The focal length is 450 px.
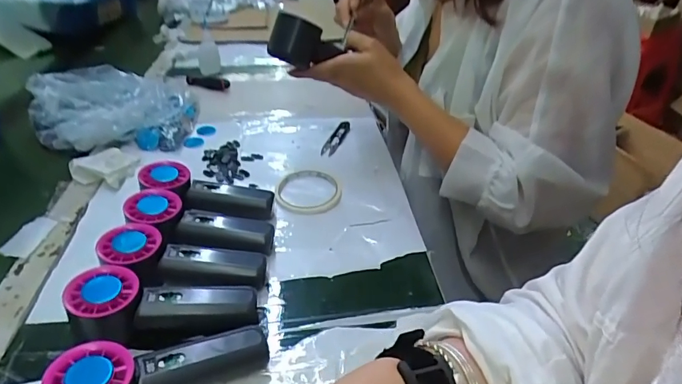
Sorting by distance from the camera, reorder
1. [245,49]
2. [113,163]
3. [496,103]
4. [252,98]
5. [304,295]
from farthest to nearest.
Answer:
1. [245,49]
2. [252,98]
3. [113,163]
4. [496,103]
5. [304,295]

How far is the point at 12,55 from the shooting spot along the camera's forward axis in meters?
1.048

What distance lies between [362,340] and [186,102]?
487mm

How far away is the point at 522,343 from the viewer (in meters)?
0.280

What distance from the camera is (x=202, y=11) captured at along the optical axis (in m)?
1.230

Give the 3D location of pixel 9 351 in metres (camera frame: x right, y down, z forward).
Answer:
(-0.288, 0.139, 0.393)

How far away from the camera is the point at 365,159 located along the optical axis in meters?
0.673

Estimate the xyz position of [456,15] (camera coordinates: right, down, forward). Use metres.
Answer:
(0.139, -0.212, 0.541)

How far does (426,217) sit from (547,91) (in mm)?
229

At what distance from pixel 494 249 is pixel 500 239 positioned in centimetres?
1.7

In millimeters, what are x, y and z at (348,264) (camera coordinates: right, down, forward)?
(8, 79, 493)

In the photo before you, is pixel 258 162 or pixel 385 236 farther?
pixel 258 162

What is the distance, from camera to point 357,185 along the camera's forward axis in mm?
609

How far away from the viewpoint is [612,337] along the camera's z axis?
0.832ft

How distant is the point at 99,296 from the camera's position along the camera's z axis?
37.6cm

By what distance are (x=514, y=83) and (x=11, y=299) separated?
0.553 meters

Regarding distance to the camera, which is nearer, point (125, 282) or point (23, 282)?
point (125, 282)

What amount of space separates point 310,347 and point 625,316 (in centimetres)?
25.2

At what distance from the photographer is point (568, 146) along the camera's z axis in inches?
18.77

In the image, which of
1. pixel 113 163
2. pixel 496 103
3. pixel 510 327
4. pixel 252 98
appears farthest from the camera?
pixel 252 98

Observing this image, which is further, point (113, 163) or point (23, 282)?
point (113, 163)

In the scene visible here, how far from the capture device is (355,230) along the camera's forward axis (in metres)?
0.542

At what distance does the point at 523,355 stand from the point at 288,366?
199 mm
